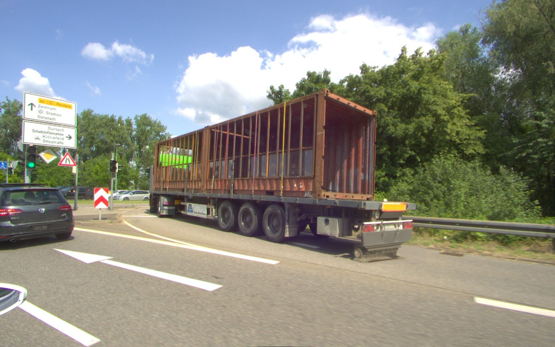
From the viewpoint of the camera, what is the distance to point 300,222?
763 centimetres

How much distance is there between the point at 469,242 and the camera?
8.24 m

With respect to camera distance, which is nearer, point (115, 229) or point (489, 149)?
point (115, 229)

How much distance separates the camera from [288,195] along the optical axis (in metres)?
7.64

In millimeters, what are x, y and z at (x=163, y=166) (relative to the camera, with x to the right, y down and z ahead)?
(-5968, -623, 14757)

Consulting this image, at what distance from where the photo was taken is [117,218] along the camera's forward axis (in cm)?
1159

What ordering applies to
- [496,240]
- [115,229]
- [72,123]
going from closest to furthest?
[496,240] → [115,229] → [72,123]

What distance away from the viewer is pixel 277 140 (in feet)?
38.3

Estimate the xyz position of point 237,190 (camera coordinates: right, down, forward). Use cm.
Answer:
(-140, 40, 982)

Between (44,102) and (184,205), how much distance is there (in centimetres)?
878

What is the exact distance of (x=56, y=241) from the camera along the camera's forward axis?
7382 millimetres

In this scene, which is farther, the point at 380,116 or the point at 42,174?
the point at 42,174

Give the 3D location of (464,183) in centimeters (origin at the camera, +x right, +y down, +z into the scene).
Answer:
(926, 23, 1406)

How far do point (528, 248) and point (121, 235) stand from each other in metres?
11.1

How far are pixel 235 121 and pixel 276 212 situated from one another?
3698 millimetres

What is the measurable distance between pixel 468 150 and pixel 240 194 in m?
17.7

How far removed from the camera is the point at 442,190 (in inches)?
567

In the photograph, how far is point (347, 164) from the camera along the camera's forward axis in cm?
910

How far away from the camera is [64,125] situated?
15.4 metres

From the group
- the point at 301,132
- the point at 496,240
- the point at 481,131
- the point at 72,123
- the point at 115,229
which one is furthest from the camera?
the point at 481,131

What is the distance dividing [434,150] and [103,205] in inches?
802

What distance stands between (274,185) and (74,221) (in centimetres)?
521
